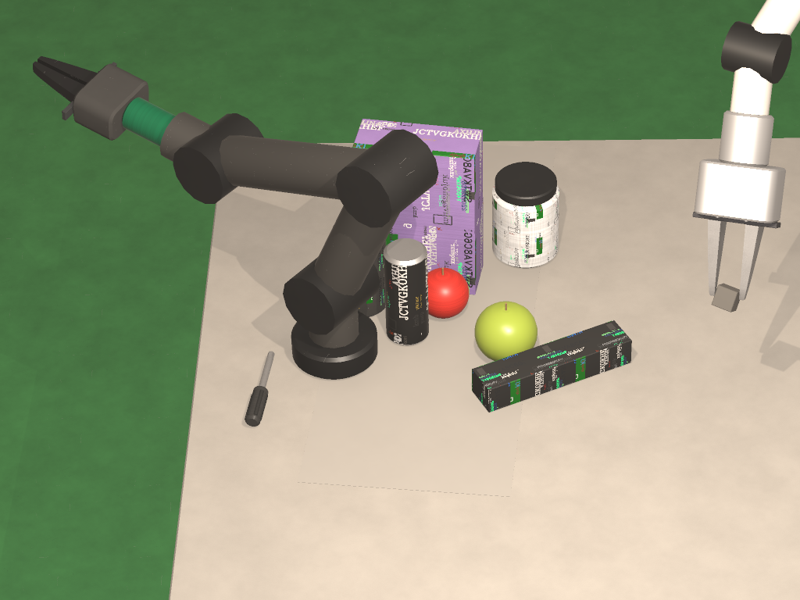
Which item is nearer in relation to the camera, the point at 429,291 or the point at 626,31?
the point at 429,291

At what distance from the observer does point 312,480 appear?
2.937 m

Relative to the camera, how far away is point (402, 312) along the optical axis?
308.0 cm

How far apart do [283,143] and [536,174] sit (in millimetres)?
374

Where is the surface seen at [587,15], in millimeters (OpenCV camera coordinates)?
(379, -574, 5074)

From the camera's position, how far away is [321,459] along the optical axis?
2.963 meters

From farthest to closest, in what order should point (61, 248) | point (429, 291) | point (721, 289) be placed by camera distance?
point (61, 248) > point (429, 291) > point (721, 289)

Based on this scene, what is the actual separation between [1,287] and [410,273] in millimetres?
1582

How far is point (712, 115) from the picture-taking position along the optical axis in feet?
15.739

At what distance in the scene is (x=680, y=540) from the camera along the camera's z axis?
2847 millimetres

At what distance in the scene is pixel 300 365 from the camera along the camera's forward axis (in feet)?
10.103

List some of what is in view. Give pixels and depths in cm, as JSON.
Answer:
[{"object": "screwdriver", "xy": [259, 395], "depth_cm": 302.4}, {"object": "can", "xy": [406, 291], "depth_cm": 305.8}]

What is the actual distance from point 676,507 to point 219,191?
67.5 cm

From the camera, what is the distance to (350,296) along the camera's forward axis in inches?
118.56

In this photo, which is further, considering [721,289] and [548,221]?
[548,221]

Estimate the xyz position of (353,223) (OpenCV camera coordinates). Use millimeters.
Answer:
(-54, -89, 2899)

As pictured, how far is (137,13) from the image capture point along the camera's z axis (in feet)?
16.796

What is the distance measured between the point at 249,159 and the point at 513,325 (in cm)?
37.6
